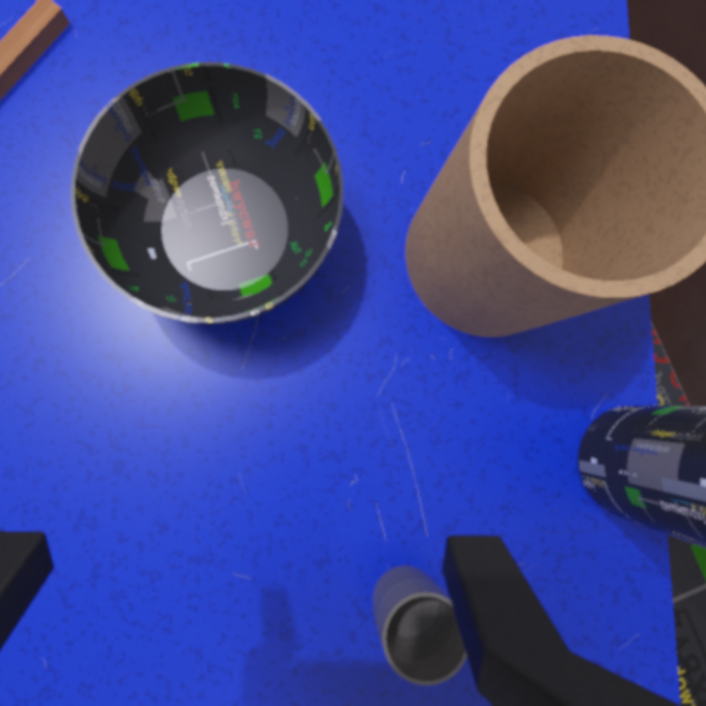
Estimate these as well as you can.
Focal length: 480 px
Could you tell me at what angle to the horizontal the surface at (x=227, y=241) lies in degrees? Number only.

0

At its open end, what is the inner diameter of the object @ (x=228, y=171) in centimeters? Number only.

10.1

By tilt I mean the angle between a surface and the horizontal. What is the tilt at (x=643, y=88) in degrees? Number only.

90

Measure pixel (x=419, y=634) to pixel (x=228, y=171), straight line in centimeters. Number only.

23.1

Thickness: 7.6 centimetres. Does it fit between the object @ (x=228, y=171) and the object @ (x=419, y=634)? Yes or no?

yes

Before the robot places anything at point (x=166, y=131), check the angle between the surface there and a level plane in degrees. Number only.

61

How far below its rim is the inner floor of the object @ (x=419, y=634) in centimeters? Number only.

3.3

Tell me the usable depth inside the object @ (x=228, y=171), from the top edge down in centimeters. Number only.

4.3

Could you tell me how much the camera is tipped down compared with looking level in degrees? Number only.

81

